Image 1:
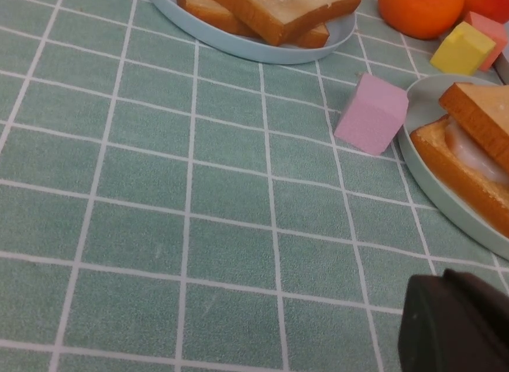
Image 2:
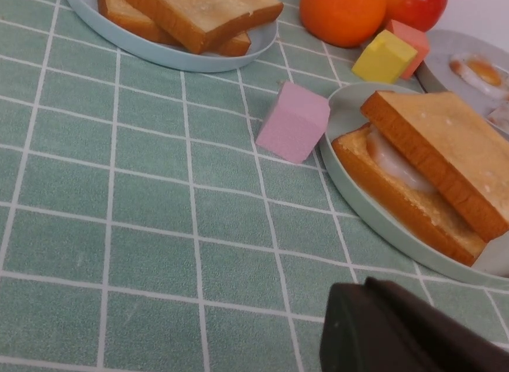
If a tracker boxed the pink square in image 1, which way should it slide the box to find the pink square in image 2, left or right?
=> left
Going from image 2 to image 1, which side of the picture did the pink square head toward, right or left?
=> right
